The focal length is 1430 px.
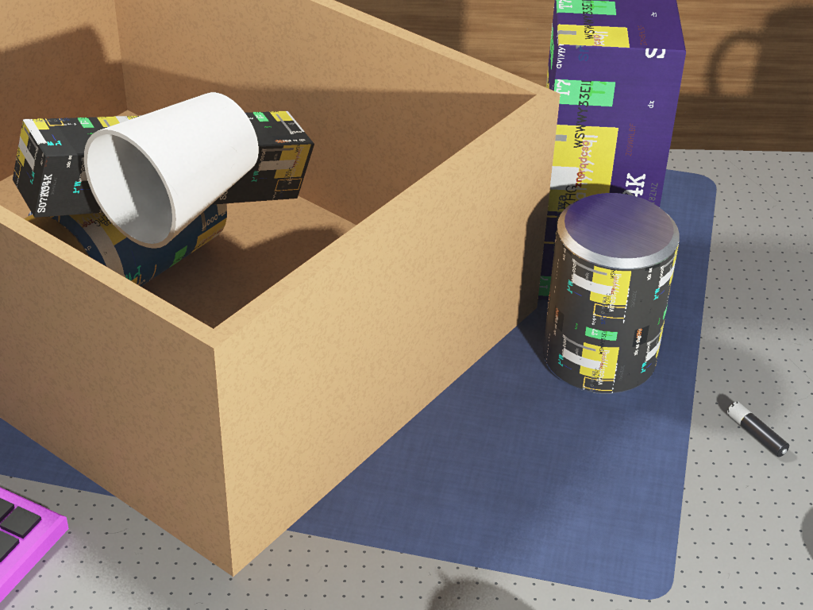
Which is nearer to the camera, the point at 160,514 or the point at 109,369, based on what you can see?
the point at 109,369

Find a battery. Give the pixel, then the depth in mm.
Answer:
(758, 429), 879 mm

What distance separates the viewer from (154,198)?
2.868 ft

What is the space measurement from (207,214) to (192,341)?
286 millimetres

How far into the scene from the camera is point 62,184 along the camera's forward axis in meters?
0.862

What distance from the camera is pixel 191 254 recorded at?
1008 millimetres

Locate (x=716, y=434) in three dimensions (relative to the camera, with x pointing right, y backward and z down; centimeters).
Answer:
(19.2, -88.8, 8.0)

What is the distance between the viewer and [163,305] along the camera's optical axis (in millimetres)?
707

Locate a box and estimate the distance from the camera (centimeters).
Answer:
(610, 102), 87.9 centimeters

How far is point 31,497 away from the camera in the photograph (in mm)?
835

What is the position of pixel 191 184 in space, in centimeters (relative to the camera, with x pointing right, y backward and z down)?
(-12.3, -82.1, -6.9)

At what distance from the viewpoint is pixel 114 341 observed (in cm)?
74.3

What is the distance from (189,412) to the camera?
0.731 m

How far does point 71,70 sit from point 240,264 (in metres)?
0.217

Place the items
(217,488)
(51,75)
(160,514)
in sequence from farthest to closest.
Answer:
(51,75) → (160,514) → (217,488)

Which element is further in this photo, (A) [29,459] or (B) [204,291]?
(B) [204,291]

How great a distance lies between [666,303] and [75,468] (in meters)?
0.373

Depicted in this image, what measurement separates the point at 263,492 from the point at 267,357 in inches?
3.68

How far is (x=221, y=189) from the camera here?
0.851m
